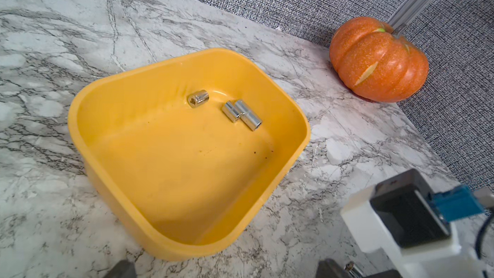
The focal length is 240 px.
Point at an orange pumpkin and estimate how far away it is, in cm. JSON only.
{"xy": [380, 65], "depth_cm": 47.7}
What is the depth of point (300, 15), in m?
0.60
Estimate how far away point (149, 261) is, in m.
0.19
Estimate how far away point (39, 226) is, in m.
0.17
